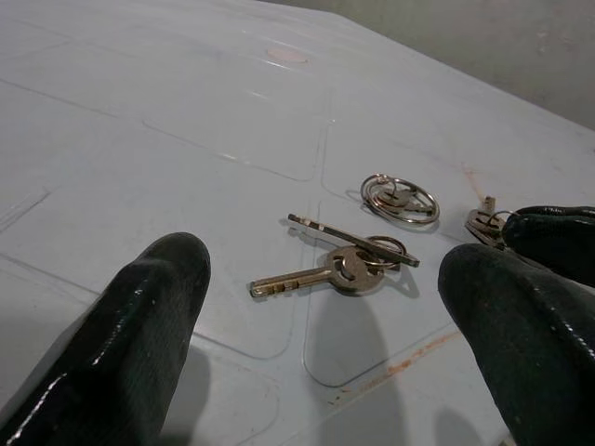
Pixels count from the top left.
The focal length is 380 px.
In the comparison between pixel [305, 50] and pixel [408, 296], the closer to the camera is pixel [408, 296].
The range from the camera to pixel [407, 174] is 9.9 inches.
The straight-line distance between pixel [146, 281] and pixel [469, 55] is 38.5 inches.
